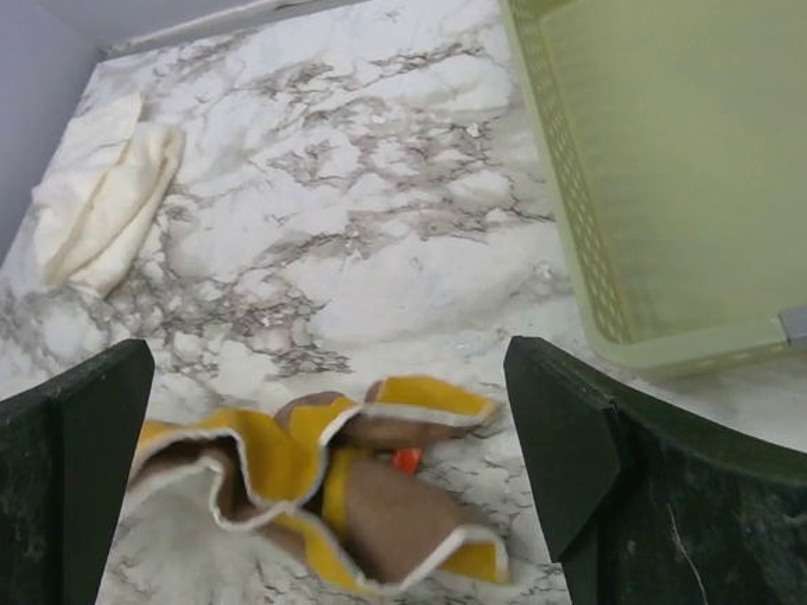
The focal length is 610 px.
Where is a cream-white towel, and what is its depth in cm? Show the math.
Position in the image: (99, 193)
Opposite edges: (50, 284), (140, 121)
Size in the image = sqrt((140 - 50)**2 + (284 - 121)**2) = 186 px
Actual size ~ 19.5 cm
Depth = focal length * actual size / size in the image = 610 * 19.5 / 186 = 64.0 cm
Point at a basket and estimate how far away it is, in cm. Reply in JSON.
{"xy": [728, 57], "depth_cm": 33.8}
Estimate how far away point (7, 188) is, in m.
0.765
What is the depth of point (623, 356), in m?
0.233
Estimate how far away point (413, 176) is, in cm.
43.3
